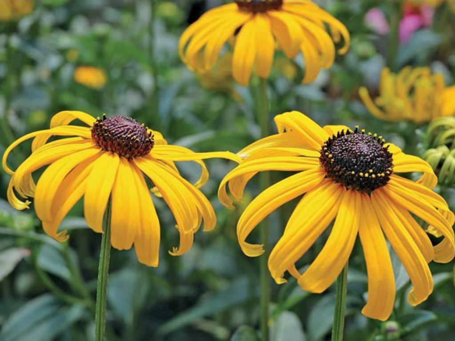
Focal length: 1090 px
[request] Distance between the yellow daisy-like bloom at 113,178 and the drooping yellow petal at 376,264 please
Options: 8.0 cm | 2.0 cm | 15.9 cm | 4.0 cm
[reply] 8.0 cm
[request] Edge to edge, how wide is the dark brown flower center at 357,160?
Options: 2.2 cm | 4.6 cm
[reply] 2.2 cm
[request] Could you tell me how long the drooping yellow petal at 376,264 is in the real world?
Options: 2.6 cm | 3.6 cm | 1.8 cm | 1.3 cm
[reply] 3.6 cm
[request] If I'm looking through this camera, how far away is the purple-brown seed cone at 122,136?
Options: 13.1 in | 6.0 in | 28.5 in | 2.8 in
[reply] 13.1 in
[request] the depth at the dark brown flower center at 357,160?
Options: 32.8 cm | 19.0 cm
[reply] 32.8 cm
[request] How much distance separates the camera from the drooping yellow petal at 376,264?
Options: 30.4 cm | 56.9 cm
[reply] 30.4 cm
